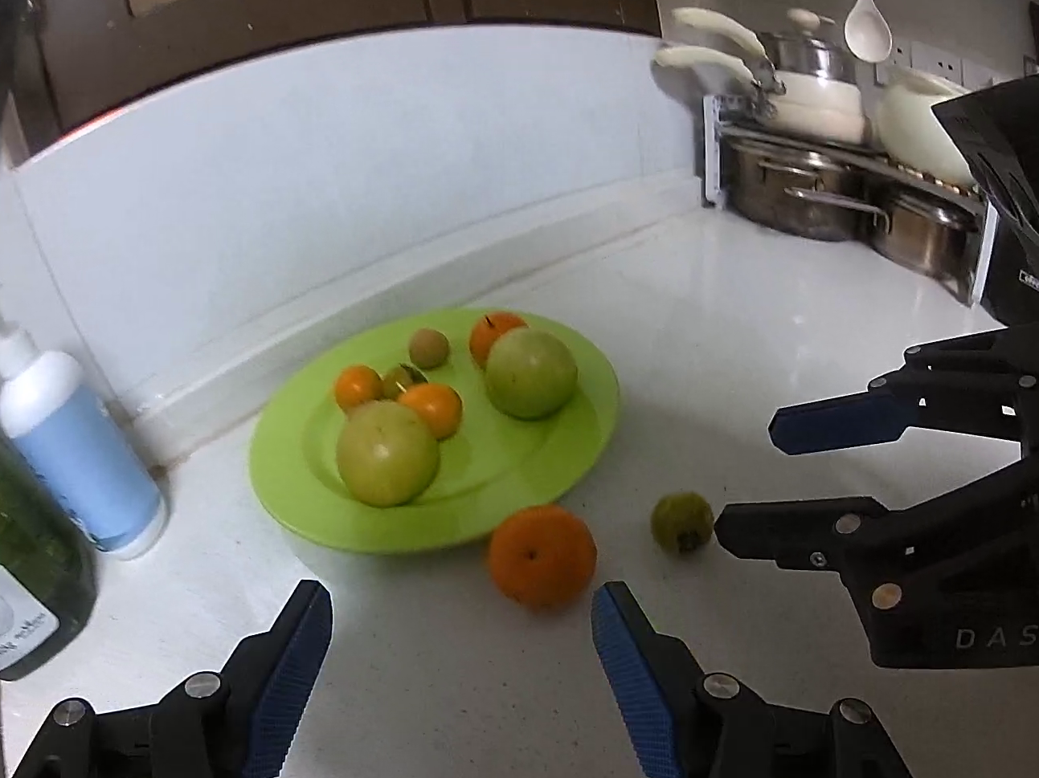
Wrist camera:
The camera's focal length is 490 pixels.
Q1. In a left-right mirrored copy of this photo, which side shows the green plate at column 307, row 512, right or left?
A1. right

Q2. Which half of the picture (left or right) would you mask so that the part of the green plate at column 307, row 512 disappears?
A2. left

